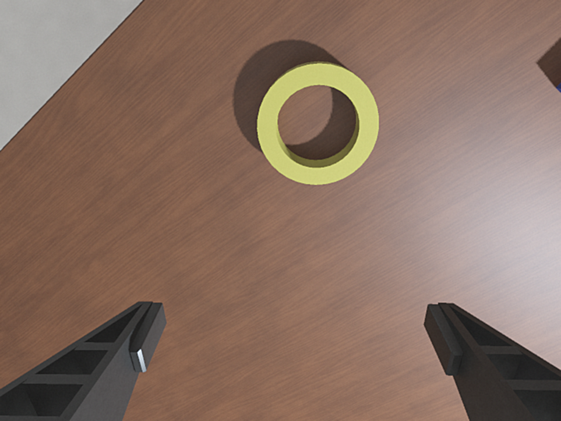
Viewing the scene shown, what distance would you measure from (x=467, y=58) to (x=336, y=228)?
20.1 centimetres

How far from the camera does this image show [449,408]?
523mm

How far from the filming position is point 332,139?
36.0 centimetres

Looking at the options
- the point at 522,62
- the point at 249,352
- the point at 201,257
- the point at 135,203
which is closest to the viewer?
the point at 522,62

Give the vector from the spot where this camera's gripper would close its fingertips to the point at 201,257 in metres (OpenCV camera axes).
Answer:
(-0.096, 0.032, 0.345)

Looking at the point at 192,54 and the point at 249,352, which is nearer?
the point at 192,54

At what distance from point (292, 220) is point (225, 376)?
10.58 inches

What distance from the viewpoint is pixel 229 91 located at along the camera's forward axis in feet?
1.131

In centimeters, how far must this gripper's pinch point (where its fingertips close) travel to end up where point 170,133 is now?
31.9

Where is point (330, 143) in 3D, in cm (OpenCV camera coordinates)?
(5.0, -6.7, 36.1)

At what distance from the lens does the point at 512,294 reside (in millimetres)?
430

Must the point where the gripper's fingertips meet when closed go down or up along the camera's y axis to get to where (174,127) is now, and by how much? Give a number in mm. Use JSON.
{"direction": "up", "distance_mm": 107}

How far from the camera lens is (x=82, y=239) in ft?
1.404

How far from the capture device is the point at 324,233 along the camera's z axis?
40.7cm

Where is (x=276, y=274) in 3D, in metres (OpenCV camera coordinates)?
(-0.005, 0.077, 0.436)

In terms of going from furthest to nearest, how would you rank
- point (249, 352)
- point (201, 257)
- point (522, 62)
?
1. point (249, 352)
2. point (201, 257)
3. point (522, 62)

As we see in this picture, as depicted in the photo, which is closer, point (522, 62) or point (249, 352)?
point (522, 62)

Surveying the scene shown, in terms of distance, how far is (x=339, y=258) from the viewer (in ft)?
1.380

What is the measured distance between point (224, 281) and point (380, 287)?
0.616 feet

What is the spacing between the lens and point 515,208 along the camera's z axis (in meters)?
0.382

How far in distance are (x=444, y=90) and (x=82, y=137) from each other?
35.6 centimetres

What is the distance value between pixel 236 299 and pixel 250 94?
0.248 metres

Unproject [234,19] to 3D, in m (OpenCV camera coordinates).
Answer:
(-0.040, -0.166, 0.318)

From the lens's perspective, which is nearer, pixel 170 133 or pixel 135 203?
pixel 170 133

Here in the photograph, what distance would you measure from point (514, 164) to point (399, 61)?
0.516 feet

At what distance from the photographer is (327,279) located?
1.426 ft

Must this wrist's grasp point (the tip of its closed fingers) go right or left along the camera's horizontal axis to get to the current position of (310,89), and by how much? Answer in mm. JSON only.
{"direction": "right", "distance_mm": 25}
